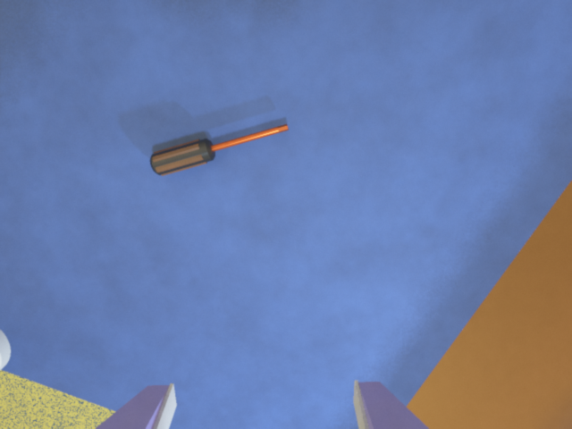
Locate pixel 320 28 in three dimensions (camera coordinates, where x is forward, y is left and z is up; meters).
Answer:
(0.385, -0.033, 0.180)

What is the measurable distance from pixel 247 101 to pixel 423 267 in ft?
0.897

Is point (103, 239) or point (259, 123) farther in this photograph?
point (103, 239)

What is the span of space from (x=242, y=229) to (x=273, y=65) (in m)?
0.178

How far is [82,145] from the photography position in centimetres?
42.4

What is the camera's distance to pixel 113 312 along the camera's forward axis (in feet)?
1.607

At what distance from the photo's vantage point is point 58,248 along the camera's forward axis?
1.519 feet

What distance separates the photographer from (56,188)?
0.440 meters

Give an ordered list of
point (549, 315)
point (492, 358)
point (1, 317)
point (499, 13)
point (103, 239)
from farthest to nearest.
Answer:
1. point (492, 358)
2. point (549, 315)
3. point (1, 317)
4. point (103, 239)
5. point (499, 13)

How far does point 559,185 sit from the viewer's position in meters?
0.431

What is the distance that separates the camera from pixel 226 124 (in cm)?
41.5

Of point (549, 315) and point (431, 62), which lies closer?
point (431, 62)

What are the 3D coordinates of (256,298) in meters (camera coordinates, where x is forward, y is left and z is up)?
(0.481, 0.035, -0.101)

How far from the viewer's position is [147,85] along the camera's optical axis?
1.325 ft

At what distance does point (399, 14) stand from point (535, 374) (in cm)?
50.4

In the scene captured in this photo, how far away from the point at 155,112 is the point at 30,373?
15.23 inches

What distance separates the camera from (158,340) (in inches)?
19.76
